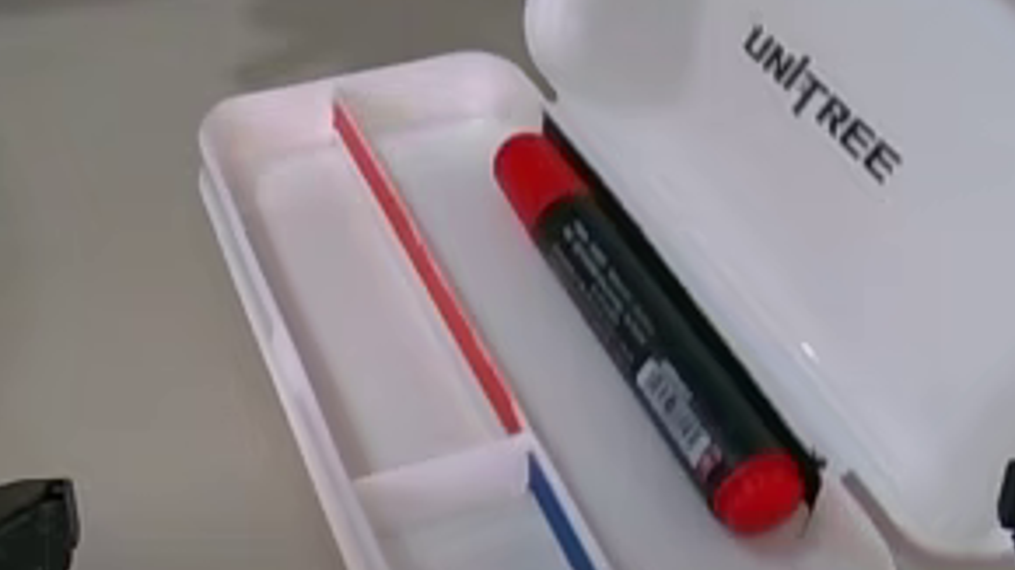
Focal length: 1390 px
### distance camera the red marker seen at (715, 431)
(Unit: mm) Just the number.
258

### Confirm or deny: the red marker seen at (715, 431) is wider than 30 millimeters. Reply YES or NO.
NO

